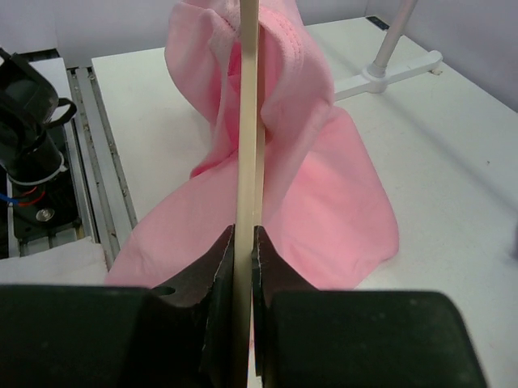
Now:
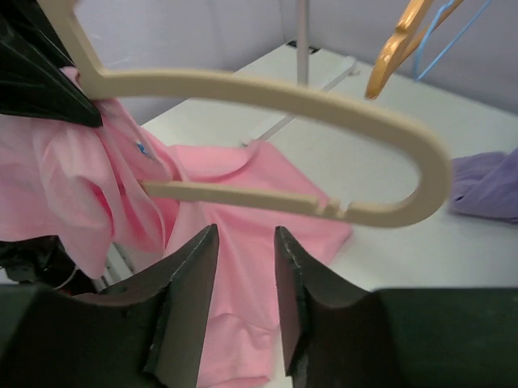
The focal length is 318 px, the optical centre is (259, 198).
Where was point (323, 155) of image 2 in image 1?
[382, 143]
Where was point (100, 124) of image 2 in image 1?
moved
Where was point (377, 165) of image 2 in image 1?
[441, 175]
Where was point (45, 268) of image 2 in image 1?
[22, 151]
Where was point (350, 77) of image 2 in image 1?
[430, 74]
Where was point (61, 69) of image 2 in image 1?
out of view
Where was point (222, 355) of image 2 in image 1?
hidden
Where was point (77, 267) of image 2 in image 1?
[63, 167]
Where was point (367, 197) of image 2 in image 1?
[423, 206]
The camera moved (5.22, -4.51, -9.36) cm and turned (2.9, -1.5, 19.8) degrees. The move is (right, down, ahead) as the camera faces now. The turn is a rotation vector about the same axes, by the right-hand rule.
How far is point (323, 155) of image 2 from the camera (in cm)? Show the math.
Match in image 1: (382, 143)
Lens distortion: small
Corrected for the turn = (382, 143) rotated by (-2.9, 1.5, -19.8) degrees = (367, 119)
Disparity in x = 367 - 323 = 44 px
Pixels from centre = 367 - 259 = 108 px
Depth = (focal length * move right - pixels from centre * move ahead) / disparity = (318 * 5.22 - 108 * (-9.36)) / 44 = (1659.96 - (-1010.88)) / 44 = 2670.84 / 44 = 60.7 cm
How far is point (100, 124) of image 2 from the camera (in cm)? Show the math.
Match in image 1: it moved, so can't triangulate
Depth ≈ 22.2 cm
